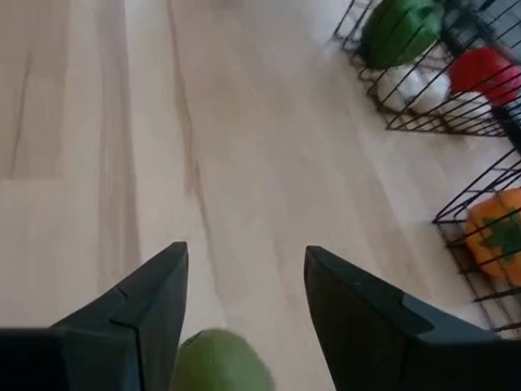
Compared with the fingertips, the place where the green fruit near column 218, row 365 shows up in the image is lower.
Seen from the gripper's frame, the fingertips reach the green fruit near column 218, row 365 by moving 0.010m left, 0.071m down and 0.027m forward.
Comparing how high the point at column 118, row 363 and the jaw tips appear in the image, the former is lower.
